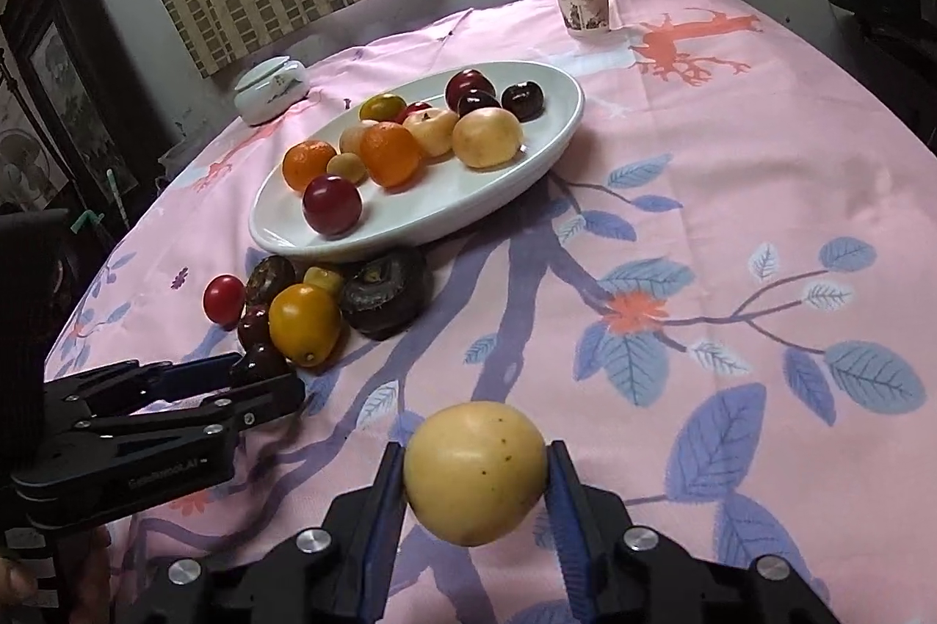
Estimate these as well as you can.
Q: Suppose the red tomato located at (225, 290) and the pale yellow fruit located at (474, 462) were shifted, keeping their distances from the camera, so it looked straight through both. Which would be in front, the pale yellow fruit located at (474, 462) or the red tomato located at (225, 290)?
A: the pale yellow fruit
Q: Which way, left or right in the image, would the red tomato located at (225, 290) be shoved if the pale yellow fruit located at (474, 462) were pushed straight into it?
A: left
Q: If a tape measure were stretched from the red tomato located at (225, 290) to the pale yellow fruit located at (474, 462), which way would it unroll in the image, right or left?
A: right
